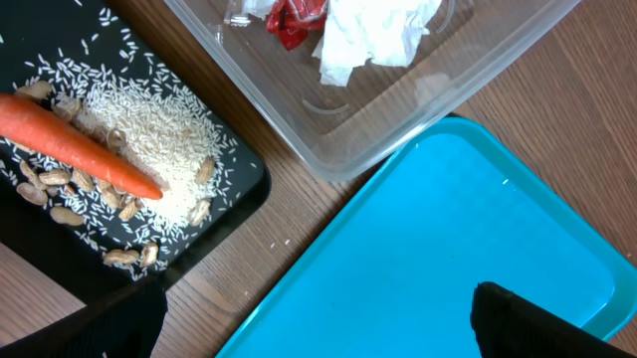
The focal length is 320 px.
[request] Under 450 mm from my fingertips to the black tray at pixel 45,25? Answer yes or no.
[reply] yes
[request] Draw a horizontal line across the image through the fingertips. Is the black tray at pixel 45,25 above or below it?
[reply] above
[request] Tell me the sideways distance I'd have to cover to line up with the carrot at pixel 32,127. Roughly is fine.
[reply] left by 20 cm
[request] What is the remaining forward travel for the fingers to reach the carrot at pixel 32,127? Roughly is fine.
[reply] about 15 cm
